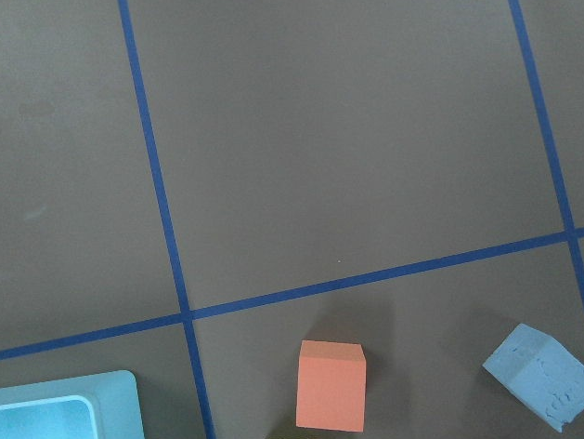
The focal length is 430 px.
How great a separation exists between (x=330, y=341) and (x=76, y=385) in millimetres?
255

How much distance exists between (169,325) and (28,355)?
16.1 centimetres

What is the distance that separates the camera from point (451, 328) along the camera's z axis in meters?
0.436

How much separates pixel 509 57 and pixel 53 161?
19.47 inches

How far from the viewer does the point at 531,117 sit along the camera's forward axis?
0.437m

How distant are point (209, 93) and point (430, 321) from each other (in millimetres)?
331

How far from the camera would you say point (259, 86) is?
1.500 ft

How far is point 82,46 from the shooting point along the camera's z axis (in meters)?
0.472

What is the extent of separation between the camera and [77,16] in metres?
0.473

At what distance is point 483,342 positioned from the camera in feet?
1.422

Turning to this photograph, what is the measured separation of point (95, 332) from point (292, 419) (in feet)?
0.752

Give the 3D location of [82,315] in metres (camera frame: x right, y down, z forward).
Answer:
(-0.226, 0.103, 0.463)

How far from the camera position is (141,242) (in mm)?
461

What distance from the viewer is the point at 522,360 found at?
384 mm

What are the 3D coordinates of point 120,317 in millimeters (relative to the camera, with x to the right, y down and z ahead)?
(-183, 105, 460)

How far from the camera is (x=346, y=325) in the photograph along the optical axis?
1.456 feet

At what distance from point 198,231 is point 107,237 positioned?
0.100m

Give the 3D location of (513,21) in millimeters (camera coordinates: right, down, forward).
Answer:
(228, -203, 441)
